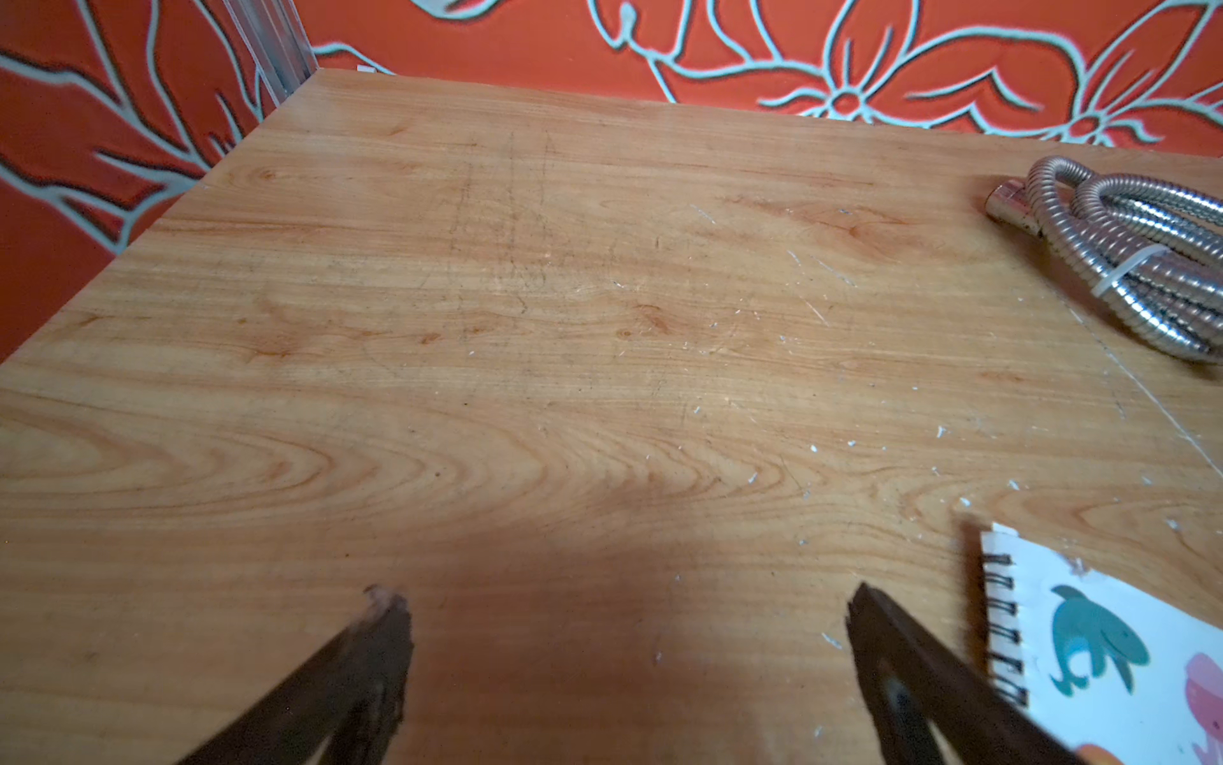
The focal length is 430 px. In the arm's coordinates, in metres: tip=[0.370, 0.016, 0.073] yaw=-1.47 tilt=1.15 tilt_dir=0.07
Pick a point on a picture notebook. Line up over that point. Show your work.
Picture notebook: pixel (1111, 662)
Spot straight below the gripper: (605, 655)
Error right in the picture ≈ 0.166 m
Error up in the picture ≈ -0.003 m
Picture right, in the arm's axes = (cos(yaw), sin(yaw)) = (cos(-1.47), sin(-1.47)) = (0.101, -0.995)
Picture up, in the arm's axes = (-sin(yaw), cos(yaw)) = (0.995, 0.101)
Move = error right × picture right + error up × picture up = 0.166 × (0.101, -0.995) + (-0.003) × (0.995, 0.101) = (0.014, -0.165) m
New position = tip + move = (0.370, 0.016) + (0.014, -0.165) = (0.384, -0.149) m
Distance to move = √(0.014² + (-0.165)²) = 0.166 m
Already lined up (within 0.02 m)? 0.166 ≥ 0.02, so no
